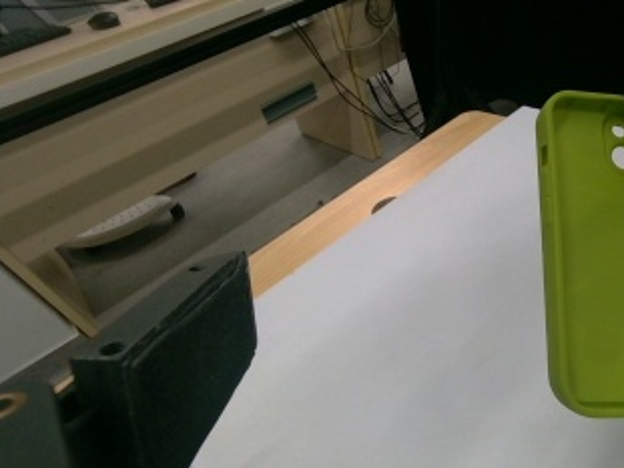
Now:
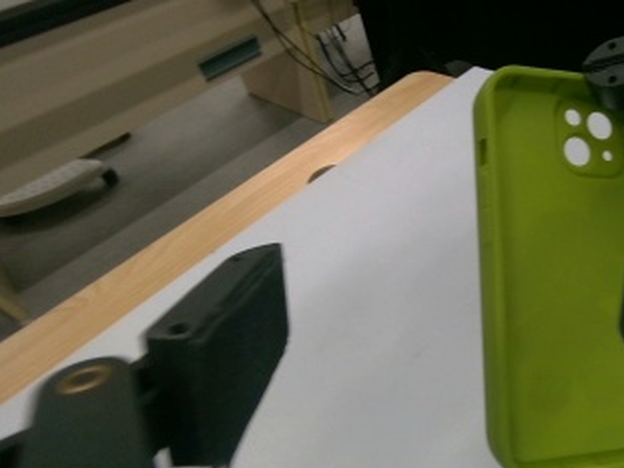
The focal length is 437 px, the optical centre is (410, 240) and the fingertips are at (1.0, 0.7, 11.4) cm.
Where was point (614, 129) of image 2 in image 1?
out of view
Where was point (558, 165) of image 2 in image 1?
[607, 168]
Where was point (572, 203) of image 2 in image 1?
[620, 197]
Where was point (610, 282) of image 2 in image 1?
out of view
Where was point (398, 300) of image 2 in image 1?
[459, 314]
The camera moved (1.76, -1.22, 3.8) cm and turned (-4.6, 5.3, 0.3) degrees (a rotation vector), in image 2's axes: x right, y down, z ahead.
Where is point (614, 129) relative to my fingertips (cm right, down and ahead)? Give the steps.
Match in image 1: out of view, so can't triangulate
Depth by eye ≈ 18.7 cm
Right of the camera = (x − centre x) × depth ÷ focal length = (614 − 410) × 18.7 ÷ 437 = 8.7 cm
Down from the camera = (y − centre y) × depth ÷ focal length = (129 − 240) × 18.7 ÷ 437 = -4.7 cm
Offset = (right, down, depth) − fingertips = (8.7, -4.7, 18.7) − (1.0, 0.7, 11.4) = (7.7, -5.4, 7.3) cm
Is that point where the fingertips would close? no
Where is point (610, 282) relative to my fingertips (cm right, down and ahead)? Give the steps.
Match in image 1: out of view, so can't triangulate
Depth by eye ≈ 17.7 cm
Right of the camera = (x − centre x) × depth ÷ focal length = (610 − 410) × 17.7 ÷ 437 = 8.1 cm
Down from the camera = (y − centre y) × depth ÷ focal length = (282 − 240) × 17.7 ÷ 437 = 1.7 cm
Offset = (right, down, depth) − fingertips = (8.1, 1.7, 17.7) − (1.0, 0.7, 11.4) = (7.1, 1.0, 6.3) cm
Is that point where the fingertips would close? no
